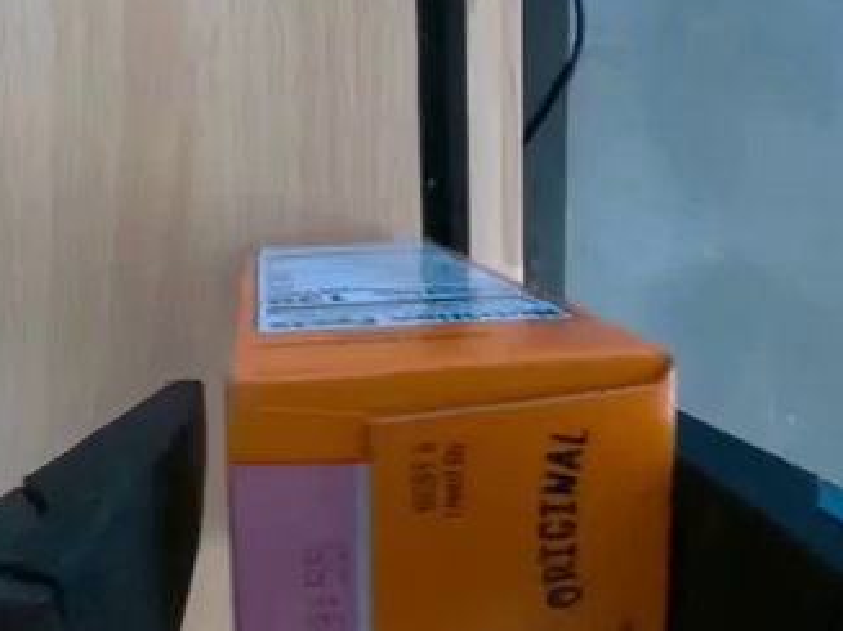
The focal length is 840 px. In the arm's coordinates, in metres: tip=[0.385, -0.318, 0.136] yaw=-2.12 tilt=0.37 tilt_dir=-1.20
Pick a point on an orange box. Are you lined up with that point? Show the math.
Orange box: pixel (447, 500)
Spot straight below the gripper: (408, 414)
Offset right in the picture: about -0.008 m (measured parallel to the ground, though from here the point appears right of the landing spot)
Offset up in the picture: about 0.001 m
Picture right, in the arm's axes = (cos(yaw), sin(yaw)) = (cos(-2.12), sin(-2.12)) = (-0.522, -0.853)
Picture up, in the arm's axes = (-sin(yaw), cos(yaw)) = (0.853, -0.522)
Move = offset right * picture right + offset up * picture up = -0.008 * (-0.522, -0.853) + 0.001 * (0.853, -0.522) = (0.005, 0.006) m
Target = tip + move = (0.385, -0.318) + (0.005, 0.006) = (0.390, -0.312) m
Length of the move = sqrt(0.005^2 + 0.006^2) = 0.008 m
Lined up (within 0.02 m)? 0.008 < 0.02, so yes
